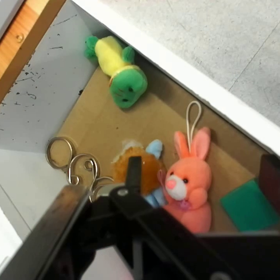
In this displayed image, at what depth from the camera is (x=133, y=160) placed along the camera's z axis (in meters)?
0.151

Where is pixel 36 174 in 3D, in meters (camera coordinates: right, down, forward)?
(-0.096, 0.033, 0.274)

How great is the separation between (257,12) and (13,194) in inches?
27.41

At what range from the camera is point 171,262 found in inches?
3.02

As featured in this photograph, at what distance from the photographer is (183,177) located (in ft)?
0.668

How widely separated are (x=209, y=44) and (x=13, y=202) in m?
0.652

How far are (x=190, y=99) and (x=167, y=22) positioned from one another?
2.132 feet

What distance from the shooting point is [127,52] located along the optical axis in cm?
22.9

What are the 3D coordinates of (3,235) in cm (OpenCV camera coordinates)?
(-9.2, 6.5, 20.1)

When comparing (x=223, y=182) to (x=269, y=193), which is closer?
(x=269, y=193)

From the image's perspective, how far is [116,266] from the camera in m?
0.242

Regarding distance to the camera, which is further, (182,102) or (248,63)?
(248,63)

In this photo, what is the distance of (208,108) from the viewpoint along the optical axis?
0.219m

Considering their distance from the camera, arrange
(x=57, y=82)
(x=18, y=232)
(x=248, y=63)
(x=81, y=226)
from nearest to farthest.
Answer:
(x=81, y=226) < (x=18, y=232) < (x=57, y=82) < (x=248, y=63)

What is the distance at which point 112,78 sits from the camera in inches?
9.24

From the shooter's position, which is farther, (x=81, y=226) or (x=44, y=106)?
(x=44, y=106)

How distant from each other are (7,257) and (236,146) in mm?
176

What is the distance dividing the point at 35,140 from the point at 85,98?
66 millimetres

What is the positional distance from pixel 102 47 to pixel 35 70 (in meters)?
0.058

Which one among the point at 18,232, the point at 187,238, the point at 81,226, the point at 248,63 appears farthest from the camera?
the point at 248,63

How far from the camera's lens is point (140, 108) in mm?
254

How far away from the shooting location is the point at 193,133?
0.227 metres

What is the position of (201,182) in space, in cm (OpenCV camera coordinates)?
(4.4, 3.0, 20.2)
